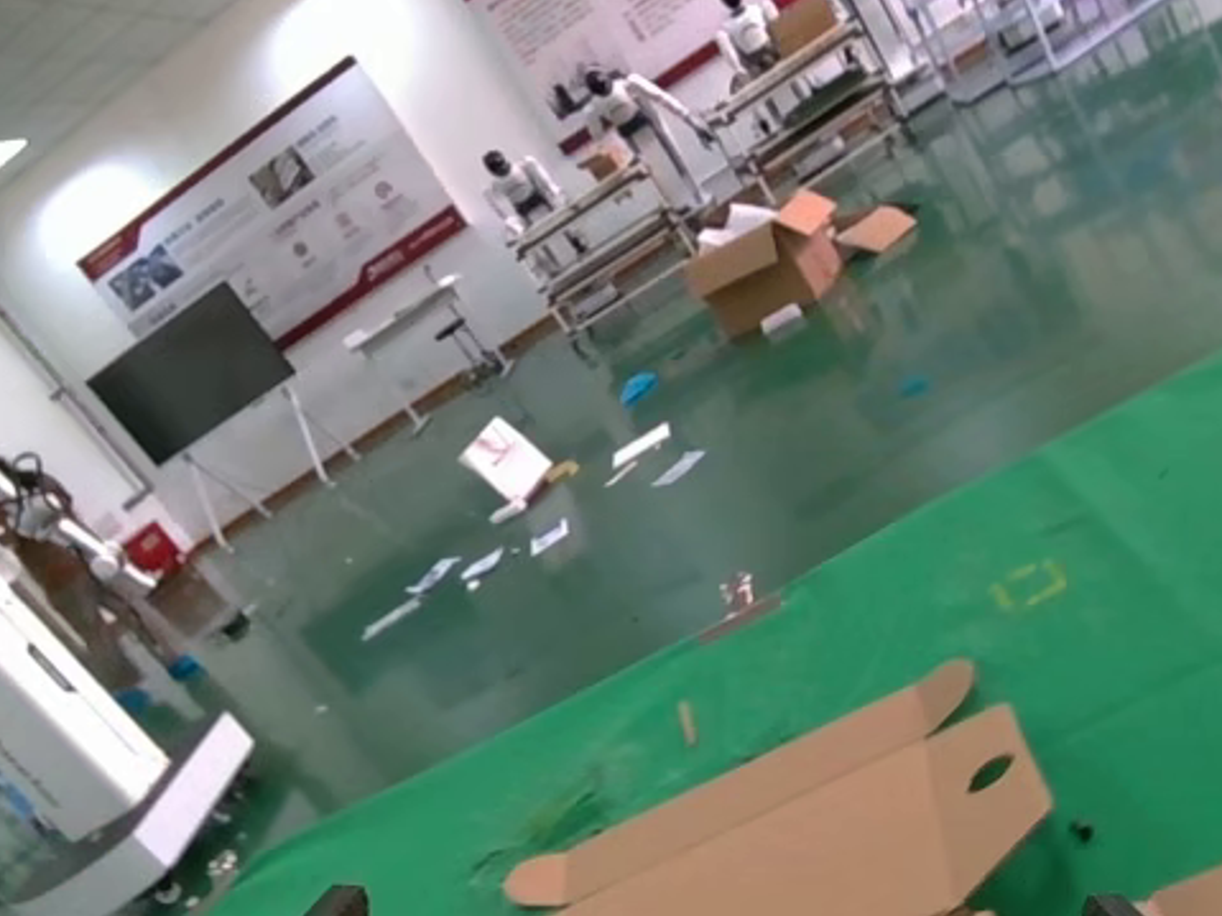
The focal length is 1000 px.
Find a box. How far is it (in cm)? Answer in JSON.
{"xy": [787, 264], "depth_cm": 418.8}
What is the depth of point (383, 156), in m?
7.107
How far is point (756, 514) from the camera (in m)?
2.987
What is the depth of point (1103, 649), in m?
0.511
